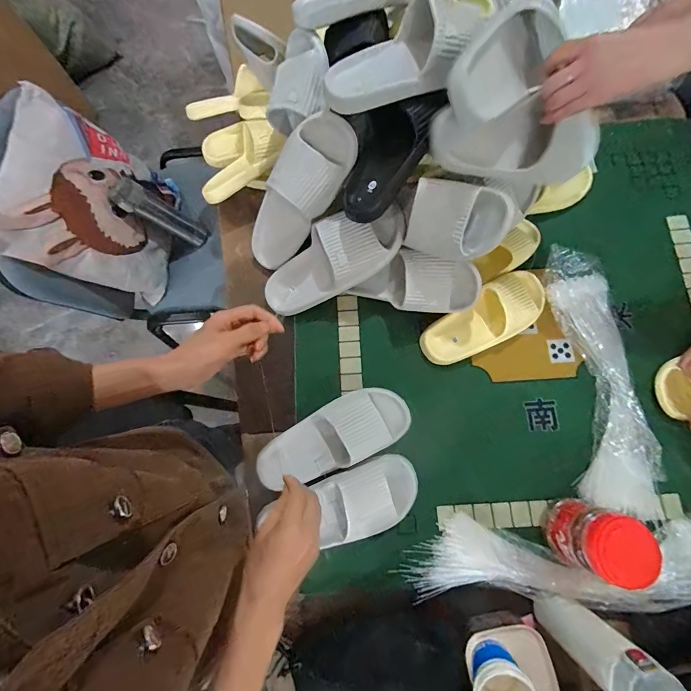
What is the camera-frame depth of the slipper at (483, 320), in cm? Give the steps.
Opposite edges: (422, 353), (542, 287)
Actual span across the view ≈ 25.0 cm
Span in pixels = √((542 - 422)² + (353 - 287)²) = 137 px
Focal length ≈ 360 px
Distance = focal length · actual span / span in pixels = 360 · 25.0 / 137 = 65.7 cm
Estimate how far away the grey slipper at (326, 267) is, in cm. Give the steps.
Opposite edges: (264, 296), (404, 216)
Actual span across the view ≈ 28.2 cm
Span in pixels = √((404 - 264)² + (296 - 216)²) = 161 px
Distance = focal length · actual span / span in pixels = 360 · 28.2 / 161 = 63.1 cm
